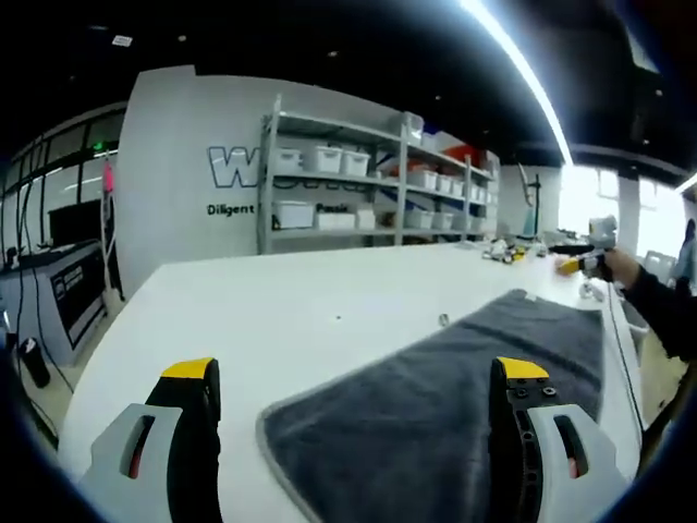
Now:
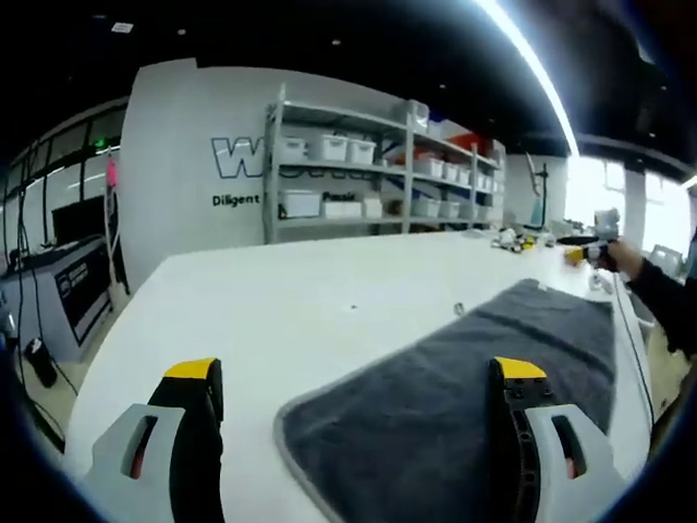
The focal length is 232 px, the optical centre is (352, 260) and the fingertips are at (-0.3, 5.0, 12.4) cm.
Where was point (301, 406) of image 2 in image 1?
[283, 409]
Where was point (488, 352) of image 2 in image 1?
[471, 361]
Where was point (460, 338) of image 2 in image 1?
[443, 348]
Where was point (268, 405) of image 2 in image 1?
[251, 408]
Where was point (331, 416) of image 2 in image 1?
[309, 419]
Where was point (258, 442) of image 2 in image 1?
[243, 444]
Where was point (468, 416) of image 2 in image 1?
[444, 424]
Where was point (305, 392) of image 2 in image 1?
[287, 397]
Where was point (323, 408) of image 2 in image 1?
[303, 411]
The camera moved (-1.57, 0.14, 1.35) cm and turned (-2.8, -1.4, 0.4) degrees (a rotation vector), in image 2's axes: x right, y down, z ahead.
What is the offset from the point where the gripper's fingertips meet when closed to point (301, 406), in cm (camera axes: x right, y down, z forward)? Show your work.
Match in image 1: (283, 409)
Lens distortion: too large to triangulate
Estimated depth: about 19.1 cm
Right of the camera: about -5.1 cm
Down from the camera: about 14.3 cm
From the fingertips = (right, down, depth) - fingertips = (-5.1, 14.3, 19.1) - (-0.3, 5.0, 12.4) = (-4.8, 9.3, 6.7) cm
Between the fingers? no
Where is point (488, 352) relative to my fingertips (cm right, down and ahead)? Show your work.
Match in image 1: (471, 361)
Lens distortion: too large to triangulate
Estimated depth: about 26.8 cm
Right of the camera: about 19.2 cm
Down from the camera: about 13.0 cm
From the fingertips = (right, down, depth) - fingertips = (19.2, 13.0, 26.8) - (-0.3, 5.0, 12.4) = (19.5, 8.0, 14.4) cm
Between the fingers? no
